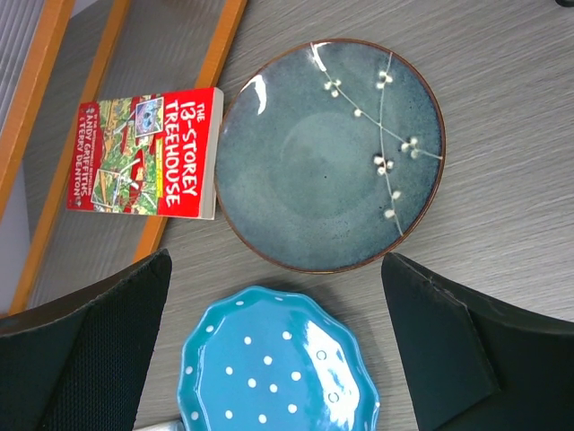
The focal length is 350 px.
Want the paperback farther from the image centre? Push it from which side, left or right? Right.
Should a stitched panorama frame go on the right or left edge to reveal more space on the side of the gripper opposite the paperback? Right.
